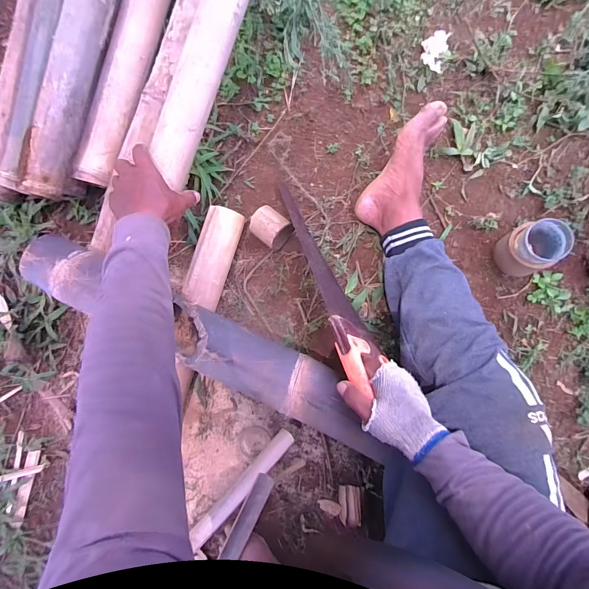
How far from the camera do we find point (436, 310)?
51.0 cm

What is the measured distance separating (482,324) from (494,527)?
0.248 m

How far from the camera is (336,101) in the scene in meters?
0.663

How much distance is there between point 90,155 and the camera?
25.20 inches

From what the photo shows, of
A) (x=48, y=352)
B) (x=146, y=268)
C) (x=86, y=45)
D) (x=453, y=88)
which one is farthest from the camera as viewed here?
(x=48, y=352)

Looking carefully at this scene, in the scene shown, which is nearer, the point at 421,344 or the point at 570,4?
the point at 421,344

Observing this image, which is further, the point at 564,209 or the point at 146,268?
the point at 564,209

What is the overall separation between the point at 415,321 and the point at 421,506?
0.250 metres

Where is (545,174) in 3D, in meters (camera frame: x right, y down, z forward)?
(0.449, -0.215, 0.608)

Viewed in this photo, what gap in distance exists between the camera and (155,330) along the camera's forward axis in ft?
1.152

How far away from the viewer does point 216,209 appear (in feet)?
2.081

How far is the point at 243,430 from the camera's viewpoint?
0.667 meters

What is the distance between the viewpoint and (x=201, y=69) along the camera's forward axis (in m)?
0.503

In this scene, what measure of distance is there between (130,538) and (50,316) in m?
0.613

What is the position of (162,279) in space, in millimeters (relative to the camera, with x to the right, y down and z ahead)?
(-156, -18, 403)

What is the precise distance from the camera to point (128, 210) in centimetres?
45.7

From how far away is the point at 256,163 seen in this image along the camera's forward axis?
0.694m

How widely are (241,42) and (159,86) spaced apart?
194 mm

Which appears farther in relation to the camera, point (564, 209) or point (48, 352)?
point (48, 352)

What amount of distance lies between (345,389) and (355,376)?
0.023 m

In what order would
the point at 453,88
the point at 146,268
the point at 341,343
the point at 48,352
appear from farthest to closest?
the point at 48,352 > the point at 453,88 > the point at 341,343 > the point at 146,268

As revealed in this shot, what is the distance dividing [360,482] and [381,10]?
0.884 metres

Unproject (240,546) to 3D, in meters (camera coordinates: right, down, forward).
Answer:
(-0.099, 0.465, 0.628)
